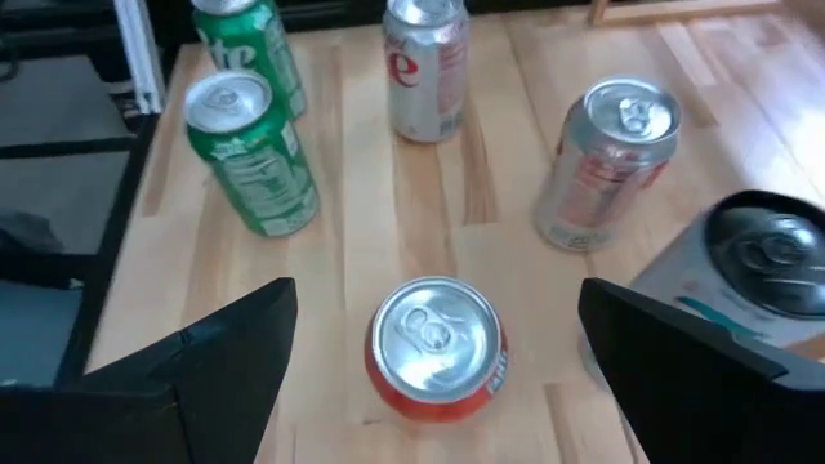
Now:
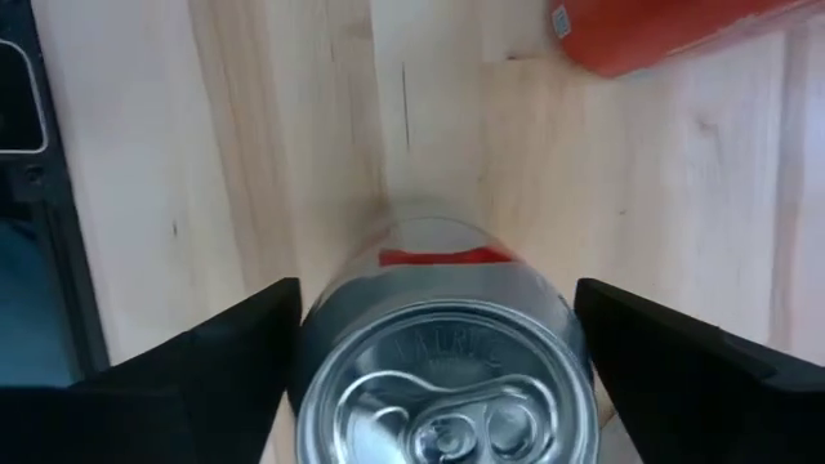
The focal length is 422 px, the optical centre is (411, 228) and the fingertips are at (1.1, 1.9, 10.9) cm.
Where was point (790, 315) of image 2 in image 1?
out of view
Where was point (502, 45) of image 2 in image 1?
[360, 412]
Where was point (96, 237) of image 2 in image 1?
out of view
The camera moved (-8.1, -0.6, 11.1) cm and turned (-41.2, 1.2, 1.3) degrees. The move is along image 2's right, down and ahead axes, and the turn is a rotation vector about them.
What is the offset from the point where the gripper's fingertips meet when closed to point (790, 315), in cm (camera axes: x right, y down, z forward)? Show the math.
Match in image 1: out of view, so can't triangulate
Estimated depth ≈ 19.9 cm
Right of the camera ≈ 18.2 cm
Down from the camera ≈ 4.1 cm
From the fingertips = (right, down, depth) - fingertips = (18.2, 4.1, 19.9) - (1.1, 1.9, 10.9) = (17.1, 2.2, 9.0) cm
Between the fingers? no
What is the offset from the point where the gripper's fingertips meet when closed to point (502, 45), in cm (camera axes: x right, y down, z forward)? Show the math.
Match in image 1: (360, 412)
Lens distortion: small
Without the rotation = (360, 412) rotated by (41.2, -1.2, -1.3) degrees = (353, 95)
Parallax in x = 353 - 502 = -149 px
Pixels from centre = 353 - 411 = -58 px
Depth = (focal length × move right - pixels from centre × move ahead) / parallax = (422 × (-8.1) - (-58) × 11.1) / (-149) = (-3418.2 - (-643.8)) / (-149) = -2774.4 / (-149) = 18.6 cm
Right of the camera = (x - centre x) × depth / focal length = (502 - 411) × 18.6 / 422 = 4.0 cm
Down from the camera = (y - centre y) × depth / focal length = (45 - 228) × 18.6 / 422 = -8.1 cm
From the fingertips = (right, down, depth) - fingertips = (4.0, -8.1, 18.6) - (1.1, 1.9, 10.9) = (2.9, -10.0, 7.7) cm
Between the fingers? no
